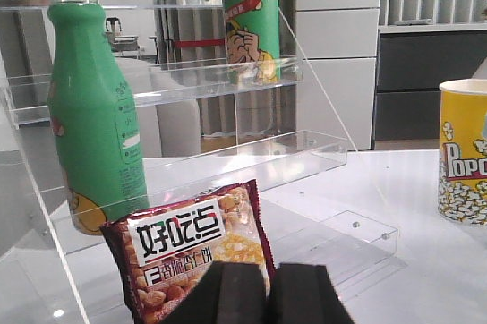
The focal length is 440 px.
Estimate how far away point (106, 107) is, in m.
0.338
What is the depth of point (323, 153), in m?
0.519
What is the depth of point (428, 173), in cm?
78.5
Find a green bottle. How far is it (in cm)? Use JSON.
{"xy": [94, 117], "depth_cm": 33.7}
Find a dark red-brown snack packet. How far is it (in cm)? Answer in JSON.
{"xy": [192, 245], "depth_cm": 36.3}
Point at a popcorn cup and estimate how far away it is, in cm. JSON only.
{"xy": [474, 148], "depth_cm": 54.6}
